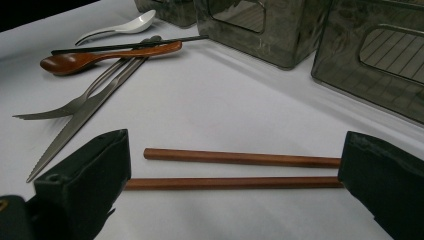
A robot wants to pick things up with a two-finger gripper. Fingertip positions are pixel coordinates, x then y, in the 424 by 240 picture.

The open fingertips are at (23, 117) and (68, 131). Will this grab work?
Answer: Yes

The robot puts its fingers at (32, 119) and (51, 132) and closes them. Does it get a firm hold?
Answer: Yes

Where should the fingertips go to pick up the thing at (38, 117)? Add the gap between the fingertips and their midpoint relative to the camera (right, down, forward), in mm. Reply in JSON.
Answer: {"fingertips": [[31, 121], [53, 129]], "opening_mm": 34, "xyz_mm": [-162, 5, 206]}

